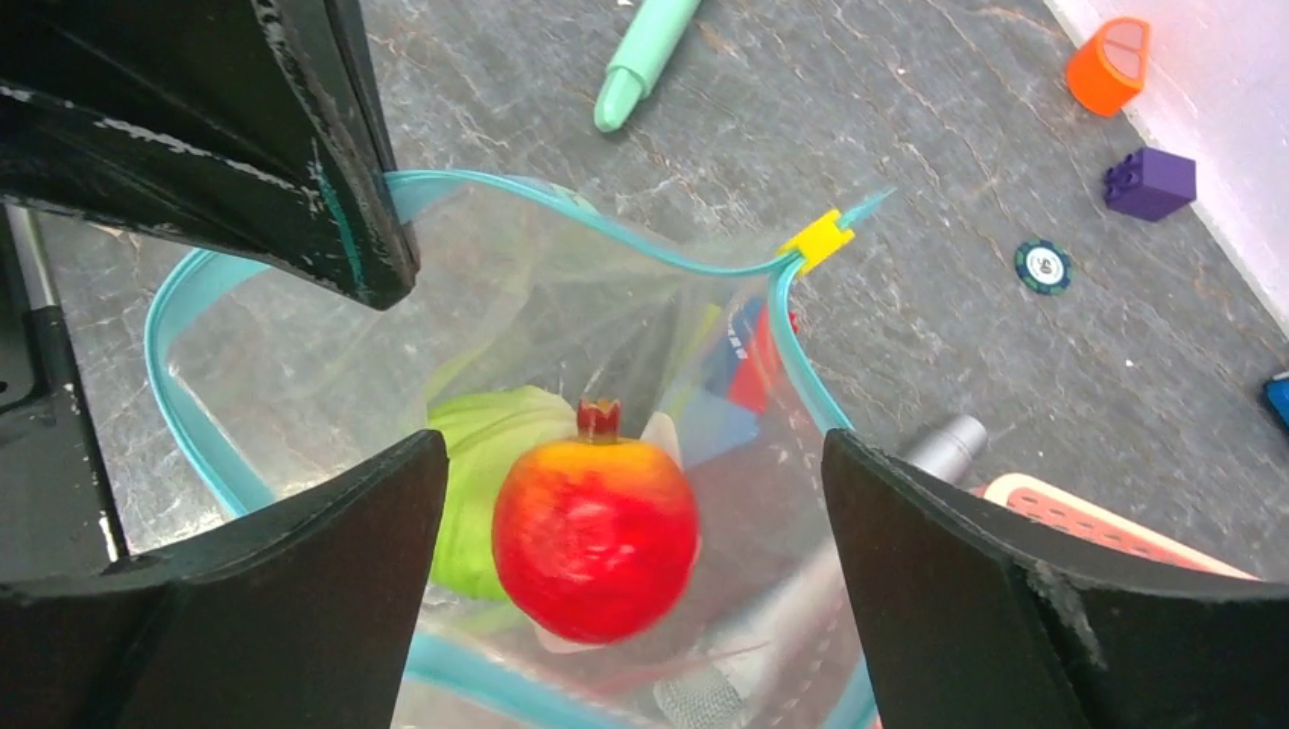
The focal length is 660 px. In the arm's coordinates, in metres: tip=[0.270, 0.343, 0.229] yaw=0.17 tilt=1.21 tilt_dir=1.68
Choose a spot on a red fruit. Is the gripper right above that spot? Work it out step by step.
Red fruit: at (598, 509)
Where the gripper would land: (607, 484)
Offset right in the picture ~ -0.003 m
Offset up in the picture ~ -0.009 m
Picture right, in the arm's axes = (cos(yaw), sin(yaw)) = (cos(0.17), sin(0.17)) = (0.986, 0.169)
Picture up, in the arm's axes = (-sin(yaw), cos(yaw)) = (-0.169, 0.986)
Move = offset right * picture right + offset up * picture up = -0.003 * (0.986, 0.169) + (-0.009) * (-0.169, 0.986) = (-0.001, -0.009) m
New position = tip + move = (0.270, 0.343) + (-0.001, -0.009) = (0.269, 0.334) m
Distance to move = sqrt((-0.001)**2 + (-0.009)**2) = 0.009 m
Lined up (within 0.02 m)? 0.009 < 0.02, so yes
